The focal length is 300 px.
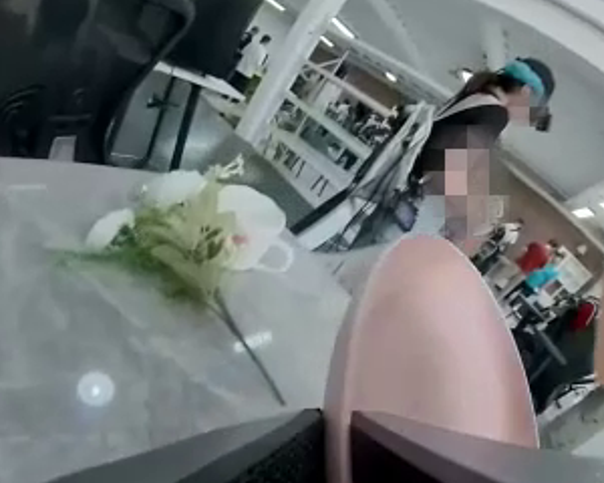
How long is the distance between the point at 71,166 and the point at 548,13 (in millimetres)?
2892

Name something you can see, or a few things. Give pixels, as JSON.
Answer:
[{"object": "plate", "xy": [425, 363]}]

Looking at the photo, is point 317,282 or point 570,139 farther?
point 570,139

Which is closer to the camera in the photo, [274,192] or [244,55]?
[274,192]

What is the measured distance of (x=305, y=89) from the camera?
3.481m

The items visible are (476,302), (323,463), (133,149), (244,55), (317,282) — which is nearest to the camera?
(323,463)

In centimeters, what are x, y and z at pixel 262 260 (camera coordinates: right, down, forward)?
(-5.7, 2.7, 44.0)

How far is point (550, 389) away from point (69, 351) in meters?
1.850

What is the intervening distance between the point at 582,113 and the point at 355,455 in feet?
13.024

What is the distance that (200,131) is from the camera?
2.967 meters

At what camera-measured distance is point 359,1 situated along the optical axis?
354.8 cm

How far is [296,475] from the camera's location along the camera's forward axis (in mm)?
81

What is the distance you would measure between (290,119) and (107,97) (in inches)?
126.82

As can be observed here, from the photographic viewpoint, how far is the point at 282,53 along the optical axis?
3.043m

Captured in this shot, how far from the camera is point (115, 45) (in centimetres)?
55.4

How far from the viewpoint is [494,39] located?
97.67 inches

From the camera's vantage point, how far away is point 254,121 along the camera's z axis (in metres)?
3.370

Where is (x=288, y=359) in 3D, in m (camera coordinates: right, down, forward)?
(-0.018, 0.148, 0.365)
